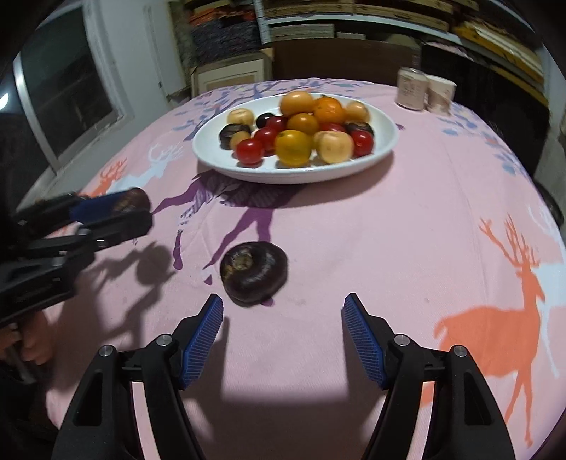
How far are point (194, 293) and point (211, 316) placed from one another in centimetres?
6.2

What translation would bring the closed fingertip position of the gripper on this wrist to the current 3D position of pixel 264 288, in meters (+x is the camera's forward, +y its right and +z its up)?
(0.005, -0.014, 0.007)

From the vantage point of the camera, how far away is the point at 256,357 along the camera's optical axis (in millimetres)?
120

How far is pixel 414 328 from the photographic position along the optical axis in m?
0.114

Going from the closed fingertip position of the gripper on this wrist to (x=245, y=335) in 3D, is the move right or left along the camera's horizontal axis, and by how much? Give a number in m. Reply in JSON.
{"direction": "left", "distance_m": 0.027}

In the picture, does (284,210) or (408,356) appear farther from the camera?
(284,210)

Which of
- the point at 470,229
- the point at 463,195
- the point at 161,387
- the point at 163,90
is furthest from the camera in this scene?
the point at 163,90

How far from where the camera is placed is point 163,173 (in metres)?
0.271

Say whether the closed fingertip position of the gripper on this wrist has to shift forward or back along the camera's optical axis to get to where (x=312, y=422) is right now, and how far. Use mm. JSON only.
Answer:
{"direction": "back", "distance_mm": 38}

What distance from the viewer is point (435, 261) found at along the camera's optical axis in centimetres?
14.0

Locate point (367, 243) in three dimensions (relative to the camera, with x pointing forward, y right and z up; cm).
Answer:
(16.0, 6.4, -0.2)

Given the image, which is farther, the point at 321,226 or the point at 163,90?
the point at 163,90

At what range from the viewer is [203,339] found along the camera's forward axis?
8.6cm

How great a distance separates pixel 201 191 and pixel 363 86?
49.9 centimetres

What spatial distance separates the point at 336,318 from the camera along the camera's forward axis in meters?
0.129

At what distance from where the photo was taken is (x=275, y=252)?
0.144 meters

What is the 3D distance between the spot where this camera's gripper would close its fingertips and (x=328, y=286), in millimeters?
33

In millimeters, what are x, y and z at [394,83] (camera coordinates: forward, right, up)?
(874, 622, 890)

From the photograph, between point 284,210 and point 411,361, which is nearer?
point 411,361

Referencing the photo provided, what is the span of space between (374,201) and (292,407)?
17.6 cm

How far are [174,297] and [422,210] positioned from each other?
22.6 cm

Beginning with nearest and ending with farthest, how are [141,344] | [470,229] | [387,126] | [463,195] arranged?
[141,344], [470,229], [463,195], [387,126]

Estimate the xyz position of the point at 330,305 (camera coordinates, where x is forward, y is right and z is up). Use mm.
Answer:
(135, 29, -42)

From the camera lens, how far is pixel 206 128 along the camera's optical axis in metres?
0.264

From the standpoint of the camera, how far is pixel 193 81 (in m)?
1.178

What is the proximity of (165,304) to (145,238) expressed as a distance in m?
0.088

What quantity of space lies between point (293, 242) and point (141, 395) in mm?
171
